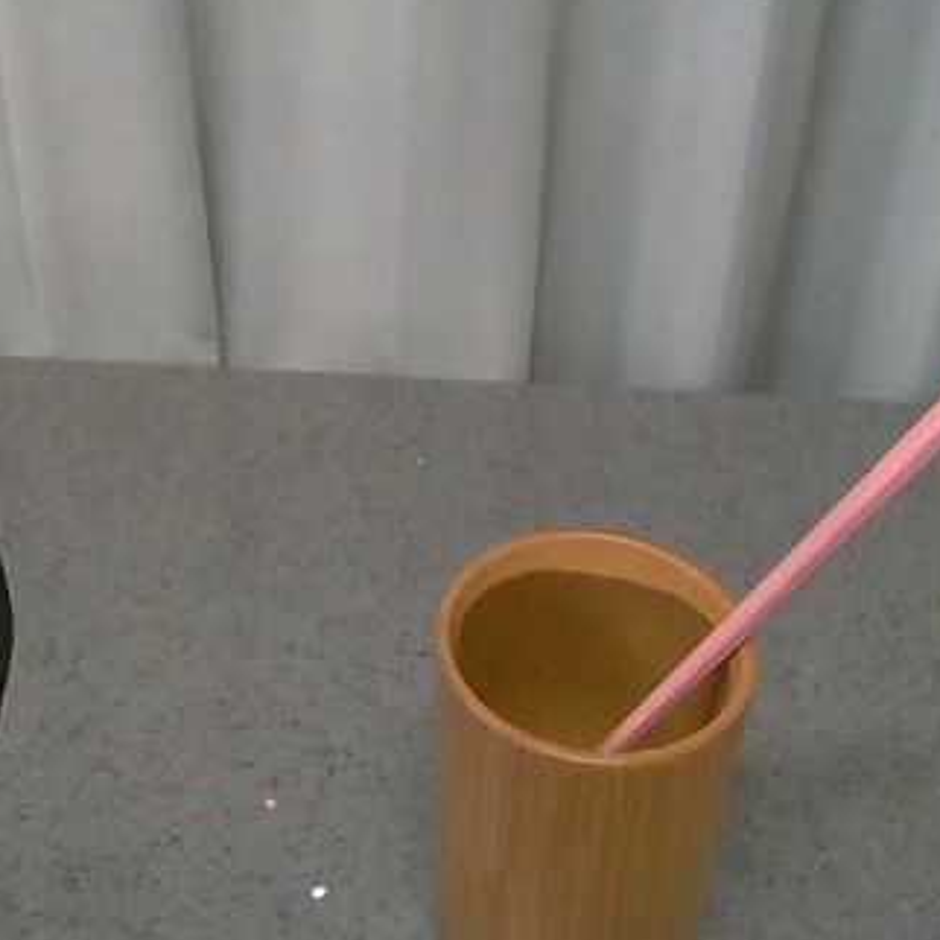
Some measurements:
Tell me the gap between the fingertips and the cup @ [576, 856].
1: 0.23 m
2: 0.80 m
3: 1.51 m
4: 0.43 m
1: 0.23 m

